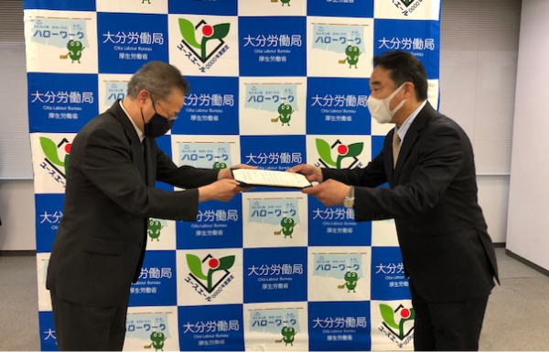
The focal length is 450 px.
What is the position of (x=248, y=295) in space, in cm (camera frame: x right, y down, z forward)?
(-17, 79, 301)

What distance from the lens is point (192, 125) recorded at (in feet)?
9.34

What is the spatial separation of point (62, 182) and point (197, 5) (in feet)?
4.49

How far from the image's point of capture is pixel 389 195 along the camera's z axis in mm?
1802

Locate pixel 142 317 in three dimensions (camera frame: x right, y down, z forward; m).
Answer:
(-0.86, 0.92, 2.95)

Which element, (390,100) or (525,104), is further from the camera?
(525,104)

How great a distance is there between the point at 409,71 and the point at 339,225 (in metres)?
1.32

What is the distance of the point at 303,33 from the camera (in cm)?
282

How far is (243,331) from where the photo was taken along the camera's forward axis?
9.96 ft

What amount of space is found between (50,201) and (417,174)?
2.20 m

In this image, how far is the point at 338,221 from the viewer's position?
2998 mm

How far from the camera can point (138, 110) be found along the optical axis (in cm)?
190

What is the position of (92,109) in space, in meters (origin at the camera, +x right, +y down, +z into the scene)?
(-1.11, -0.41, 2.78)

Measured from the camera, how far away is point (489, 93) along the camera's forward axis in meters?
5.10

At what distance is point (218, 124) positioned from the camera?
2854 millimetres

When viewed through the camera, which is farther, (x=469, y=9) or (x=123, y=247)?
(x=469, y=9)

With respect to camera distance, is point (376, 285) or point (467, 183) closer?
point (467, 183)

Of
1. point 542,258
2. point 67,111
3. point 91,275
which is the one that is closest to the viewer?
point 91,275

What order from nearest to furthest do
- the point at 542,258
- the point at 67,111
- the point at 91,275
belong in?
the point at 91,275 < the point at 67,111 < the point at 542,258

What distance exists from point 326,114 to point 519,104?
3087 mm

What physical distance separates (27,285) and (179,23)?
3000 mm

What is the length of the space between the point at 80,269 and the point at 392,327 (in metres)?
2.14

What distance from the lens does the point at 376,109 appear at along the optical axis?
203 centimetres
